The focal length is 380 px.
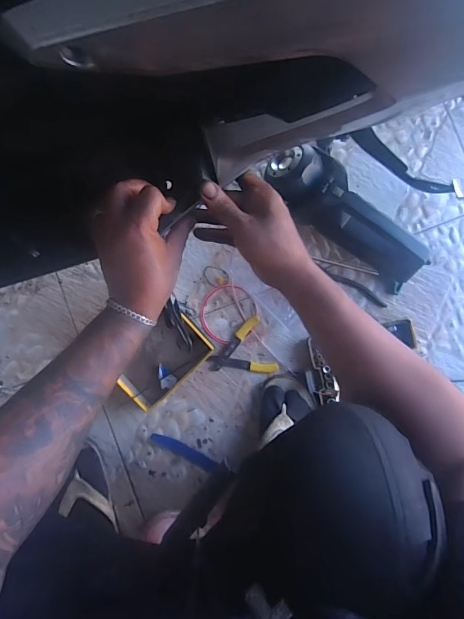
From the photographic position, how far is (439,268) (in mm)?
704

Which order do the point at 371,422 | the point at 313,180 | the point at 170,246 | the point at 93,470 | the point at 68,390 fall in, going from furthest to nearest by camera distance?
the point at 93,470 → the point at 313,180 → the point at 170,246 → the point at 68,390 → the point at 371,422

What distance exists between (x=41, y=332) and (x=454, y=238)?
2.578 feet

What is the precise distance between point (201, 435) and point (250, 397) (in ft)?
0.360

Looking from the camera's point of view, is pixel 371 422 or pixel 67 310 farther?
pixel 67 310

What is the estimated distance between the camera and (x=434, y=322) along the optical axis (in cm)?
70.8

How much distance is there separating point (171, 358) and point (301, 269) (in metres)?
0.387

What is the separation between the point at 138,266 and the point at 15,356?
0.487 m

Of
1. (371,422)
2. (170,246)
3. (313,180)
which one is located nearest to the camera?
(371,422)

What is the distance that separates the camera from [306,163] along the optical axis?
59.1 cm

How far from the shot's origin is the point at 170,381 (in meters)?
0.691

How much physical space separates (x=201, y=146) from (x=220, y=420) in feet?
1.609

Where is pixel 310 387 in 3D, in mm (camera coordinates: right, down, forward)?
(135, 133, 670)

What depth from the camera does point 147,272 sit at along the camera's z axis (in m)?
0.354

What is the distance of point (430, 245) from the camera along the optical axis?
2.335ft

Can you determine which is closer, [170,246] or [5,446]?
[5,446]

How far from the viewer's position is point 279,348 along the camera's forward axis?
0.705m

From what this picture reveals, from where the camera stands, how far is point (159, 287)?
364 mm

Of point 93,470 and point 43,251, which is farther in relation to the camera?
point 93,470

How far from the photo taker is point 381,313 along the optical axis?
702mm

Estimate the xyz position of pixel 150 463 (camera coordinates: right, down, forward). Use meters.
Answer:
(-0.146, 0.273, 0.698)

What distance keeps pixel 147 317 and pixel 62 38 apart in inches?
9.02

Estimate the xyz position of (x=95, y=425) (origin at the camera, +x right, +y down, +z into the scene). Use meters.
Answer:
(-0.243, 0.204, 0.688)
